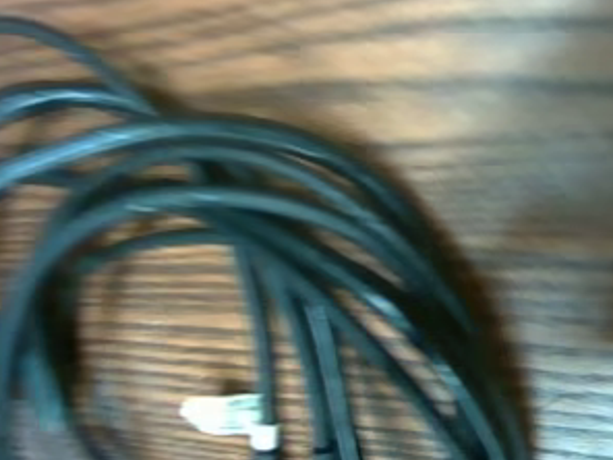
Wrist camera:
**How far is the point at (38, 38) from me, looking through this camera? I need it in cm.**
15.3

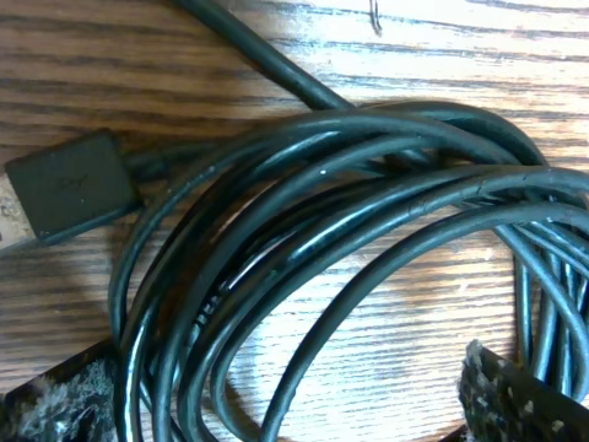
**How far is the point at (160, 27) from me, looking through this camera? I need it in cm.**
6.9

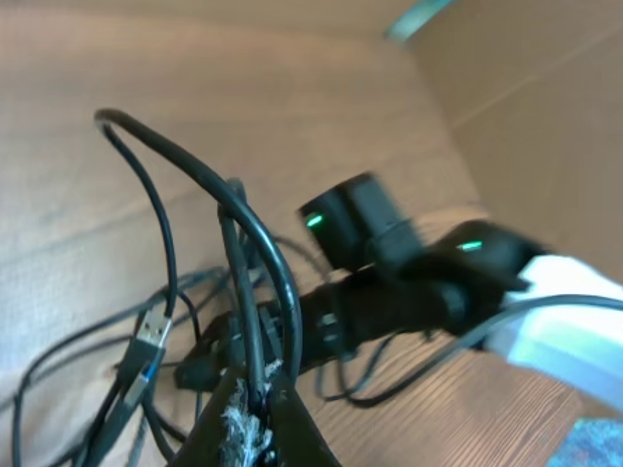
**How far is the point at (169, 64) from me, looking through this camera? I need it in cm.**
56.3

